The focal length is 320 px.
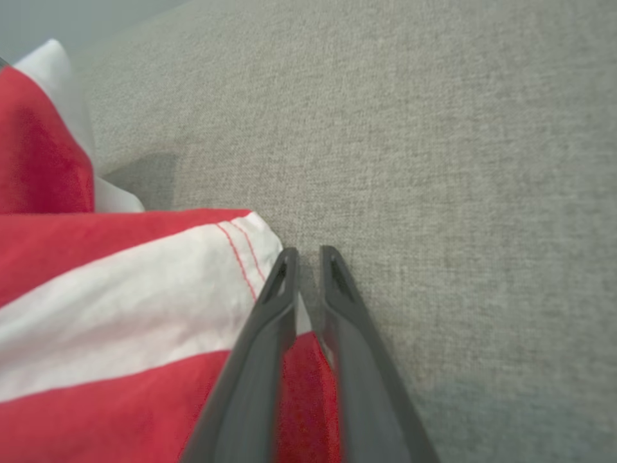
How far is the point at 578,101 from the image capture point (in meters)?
0.095

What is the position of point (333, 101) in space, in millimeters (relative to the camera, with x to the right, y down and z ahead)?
(10, -53, 128)

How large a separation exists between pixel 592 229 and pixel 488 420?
2.12 inches

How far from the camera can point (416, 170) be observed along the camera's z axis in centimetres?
10.2

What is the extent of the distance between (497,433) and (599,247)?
0.051 metres

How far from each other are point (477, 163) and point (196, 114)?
5.09 inches

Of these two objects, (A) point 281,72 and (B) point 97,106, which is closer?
(A) point 281,72

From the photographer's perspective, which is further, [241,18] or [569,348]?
[241,18]

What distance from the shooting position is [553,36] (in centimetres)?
10.8

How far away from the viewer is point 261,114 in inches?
5.49

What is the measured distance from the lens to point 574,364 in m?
0.071

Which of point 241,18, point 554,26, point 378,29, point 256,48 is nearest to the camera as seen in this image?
point 554,26

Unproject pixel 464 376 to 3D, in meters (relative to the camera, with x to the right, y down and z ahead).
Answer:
(0.038, 0.035, 0.076)

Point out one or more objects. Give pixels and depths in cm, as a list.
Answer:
- hem (246, 251): 9.7 cm

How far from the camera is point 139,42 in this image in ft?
0.787

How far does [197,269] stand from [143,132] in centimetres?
11.9

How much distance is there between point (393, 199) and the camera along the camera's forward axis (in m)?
0.101

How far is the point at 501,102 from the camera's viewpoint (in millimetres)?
103
